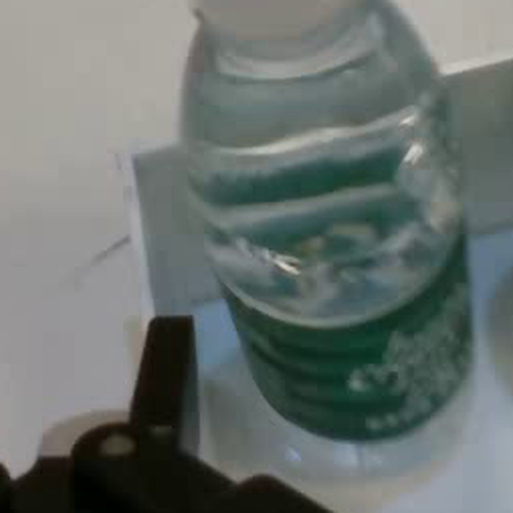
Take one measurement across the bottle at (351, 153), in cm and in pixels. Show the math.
Real size ≈ 5.5 cm
Edges: (191, 186), (450, 134)
Size in the image = √((450 - 191)² + (186 - 134)²) = 264 px
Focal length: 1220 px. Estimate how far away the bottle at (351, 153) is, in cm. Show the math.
Distance from the camera = focal length · real size / size in the image = 1220 · 5.5 / 264 = 25.4 cm
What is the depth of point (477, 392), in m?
0.35
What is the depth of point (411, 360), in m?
0.28
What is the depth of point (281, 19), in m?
0.21
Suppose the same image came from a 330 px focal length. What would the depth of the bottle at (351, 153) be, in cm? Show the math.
Distance from the camera = focal length · real size / size in the image = 330 · 5.5 / 264 = 6.9 cm
